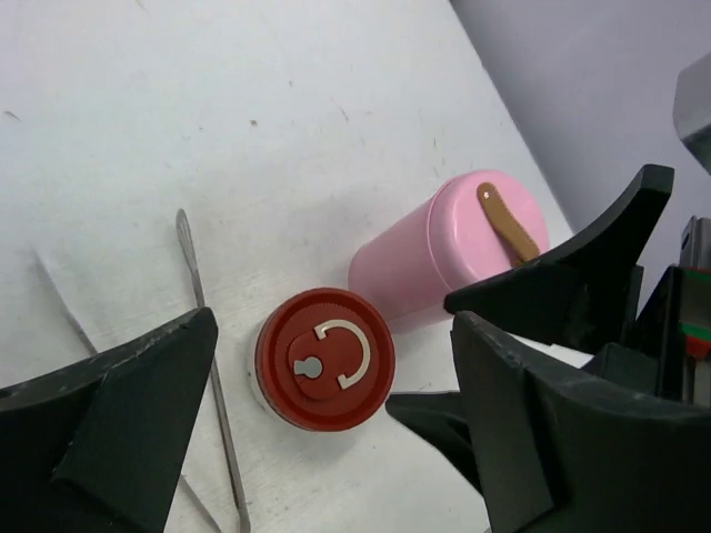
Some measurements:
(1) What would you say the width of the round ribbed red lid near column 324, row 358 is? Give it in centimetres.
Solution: About 11.6 cm.
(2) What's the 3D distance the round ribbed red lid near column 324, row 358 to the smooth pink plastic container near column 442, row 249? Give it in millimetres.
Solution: About 127 mm.
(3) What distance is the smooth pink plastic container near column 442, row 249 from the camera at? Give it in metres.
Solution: About 0.314 m.
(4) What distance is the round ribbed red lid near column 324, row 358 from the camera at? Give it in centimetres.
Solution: About 35.0 cm.
